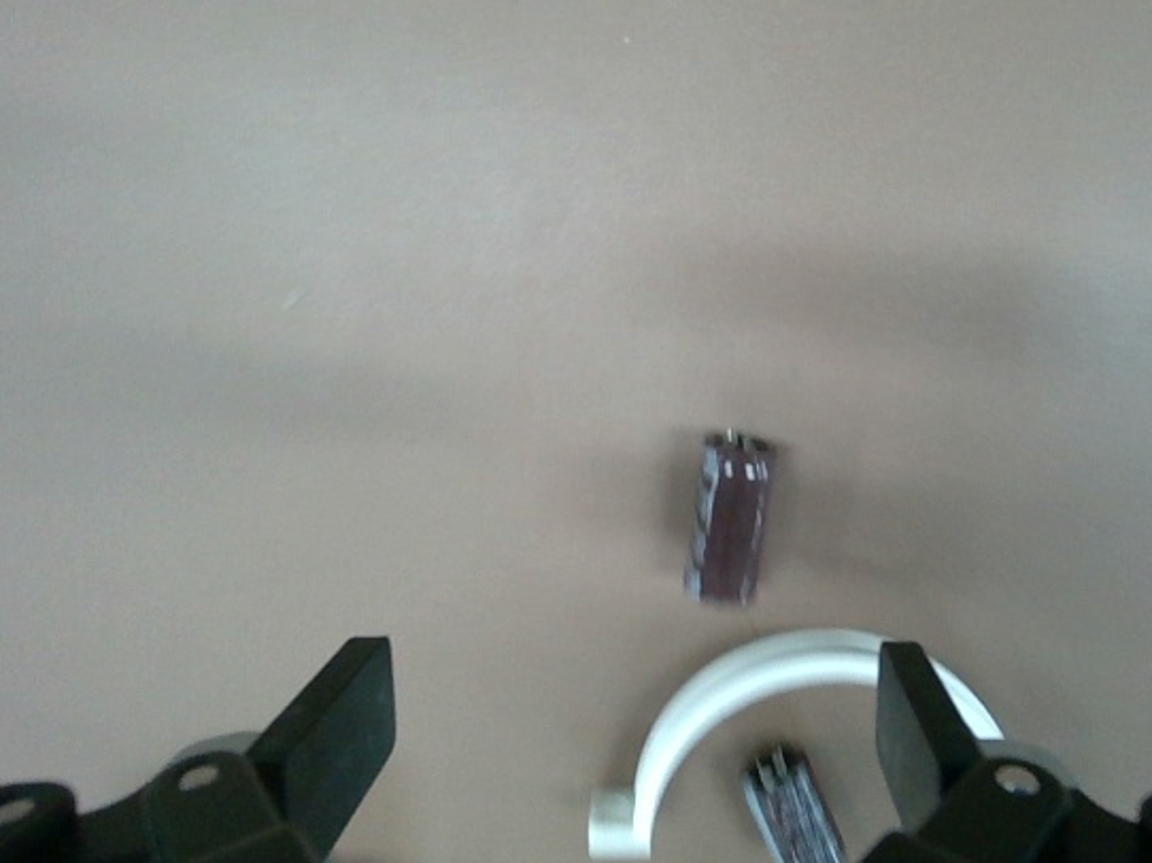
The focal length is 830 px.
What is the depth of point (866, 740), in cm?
34.5
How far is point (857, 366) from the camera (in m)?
0.322
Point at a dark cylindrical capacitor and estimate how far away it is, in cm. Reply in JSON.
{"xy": [734, 483], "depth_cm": 30.9}
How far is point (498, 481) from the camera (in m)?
0.333
